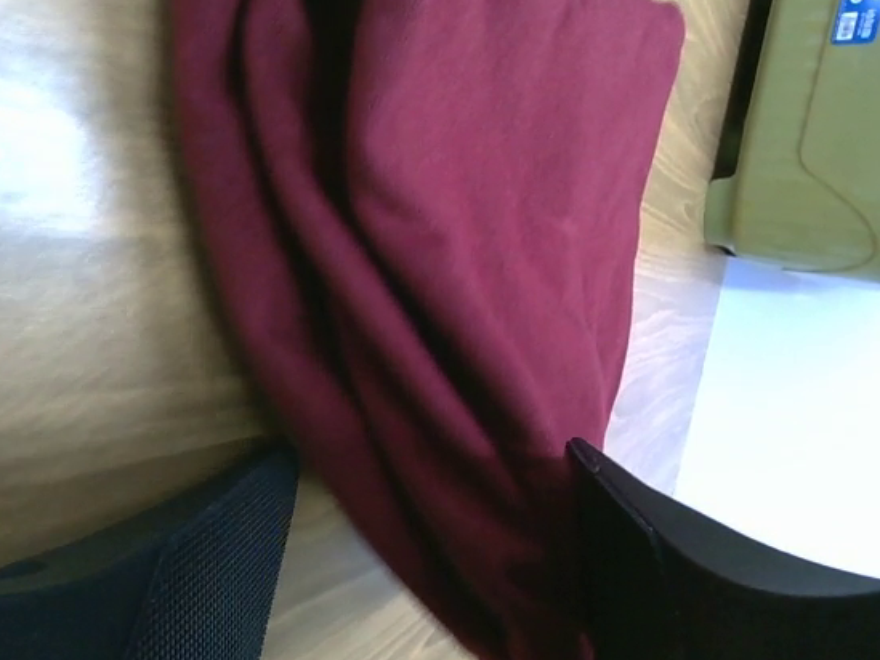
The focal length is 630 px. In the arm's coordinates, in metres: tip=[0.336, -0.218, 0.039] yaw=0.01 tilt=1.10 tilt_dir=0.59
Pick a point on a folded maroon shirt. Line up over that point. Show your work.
Folded maroon shirt: at (448, 255)
Spot straight below the gripper: (330, 416)
Offset right in the picture ≈ -0.011 m (measured in the arm's xy plane; from this camera angle, the point appears right of the landing spot)
Offset up in the picture ≈ 0.048 m
Picture right, in the arm's axes = (cos(yaw), sin(yaw)) = (cos(0.01), sin(0.01)) = (1.000, 0.010)
Picture up, in the arm's axes = (-sin(yaw), cos(yaw)) = (-0.010, 1.000)
Move = offset right × picture right + offset up × picture up = -0.011 × (1.000, 0.010) + 0.048 × (-0.010, 1.000) = (-0.011, 0.048) m
Target = tip + move = (0.336, -0.218) + (-0.011, 0.048) = (0.325, -0.170) m
Distance to move = √((-0.011)² + 0.048²) = 0.049 m
Lined up before moving (within 0.02 m)? 0.049 ≥ 0.02, so no
